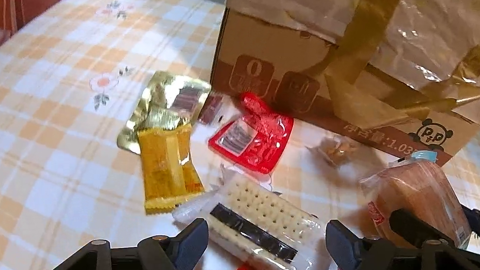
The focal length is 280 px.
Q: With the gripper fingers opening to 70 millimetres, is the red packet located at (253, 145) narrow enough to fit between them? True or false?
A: true
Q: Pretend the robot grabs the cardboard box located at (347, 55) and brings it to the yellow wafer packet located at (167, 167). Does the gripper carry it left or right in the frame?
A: left
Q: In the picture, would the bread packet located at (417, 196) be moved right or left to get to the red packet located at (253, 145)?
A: left
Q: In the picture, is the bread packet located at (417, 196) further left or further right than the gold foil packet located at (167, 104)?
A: right
